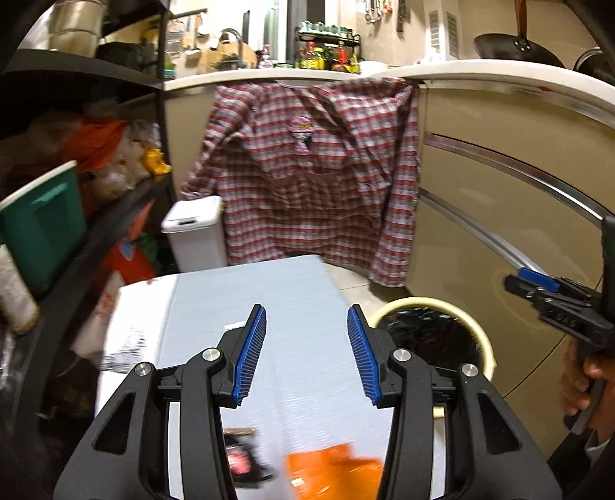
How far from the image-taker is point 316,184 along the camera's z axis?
34.19 inches

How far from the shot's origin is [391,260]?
78.0 centimetres

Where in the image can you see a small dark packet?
[240,458]

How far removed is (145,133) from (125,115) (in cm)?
14.2

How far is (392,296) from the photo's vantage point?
0.891m

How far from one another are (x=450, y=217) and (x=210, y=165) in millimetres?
816

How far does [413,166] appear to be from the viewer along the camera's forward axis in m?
0.639

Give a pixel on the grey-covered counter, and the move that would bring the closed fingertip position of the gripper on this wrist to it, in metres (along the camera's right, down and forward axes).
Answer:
(292, 292), offset (-0.030, 0.049, 0.334)

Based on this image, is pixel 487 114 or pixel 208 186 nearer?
pixel 487 114

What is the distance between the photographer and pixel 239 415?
0.821 feet

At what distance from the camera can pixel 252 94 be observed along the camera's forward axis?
720 millimetres

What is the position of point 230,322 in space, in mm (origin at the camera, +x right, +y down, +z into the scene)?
(-138, 127, 393)

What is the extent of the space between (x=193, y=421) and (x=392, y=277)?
2.679 feet

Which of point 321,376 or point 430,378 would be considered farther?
point 321,376

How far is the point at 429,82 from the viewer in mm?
486

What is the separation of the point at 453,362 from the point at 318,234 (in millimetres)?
735

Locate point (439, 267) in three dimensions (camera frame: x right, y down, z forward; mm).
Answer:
(380, 47, 611)

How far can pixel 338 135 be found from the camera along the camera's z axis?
739 millimetres

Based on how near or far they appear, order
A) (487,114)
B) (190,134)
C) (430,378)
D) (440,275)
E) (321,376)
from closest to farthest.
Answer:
(430,378) → (321,376) → (487,114) → (440,275) → (190,134)

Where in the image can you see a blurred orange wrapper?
(334, 469)
